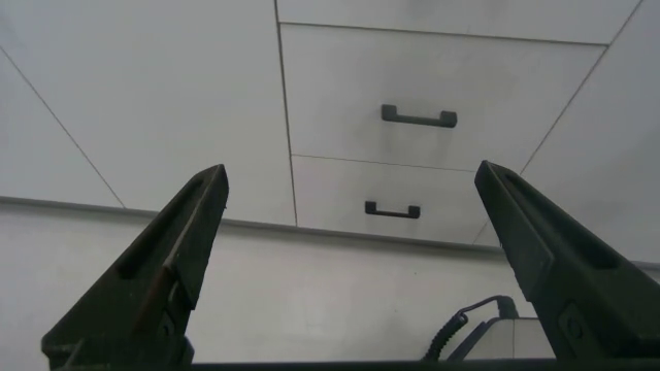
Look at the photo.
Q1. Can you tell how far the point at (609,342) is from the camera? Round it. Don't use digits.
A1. Seven centimetres

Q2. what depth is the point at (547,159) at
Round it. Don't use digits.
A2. Forty-nine centimetres

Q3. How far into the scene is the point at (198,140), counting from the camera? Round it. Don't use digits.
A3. Fifty-three centimetres

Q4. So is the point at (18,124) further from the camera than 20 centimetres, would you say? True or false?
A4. True

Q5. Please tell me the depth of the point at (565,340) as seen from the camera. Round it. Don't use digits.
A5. Eight centimetres

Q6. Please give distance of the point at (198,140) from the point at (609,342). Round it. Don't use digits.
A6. Fifty-four centimetres

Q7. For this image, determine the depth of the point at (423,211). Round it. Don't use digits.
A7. Sixty-one centimetres

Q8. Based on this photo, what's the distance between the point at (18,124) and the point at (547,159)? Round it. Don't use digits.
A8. Eighty-four centimetres

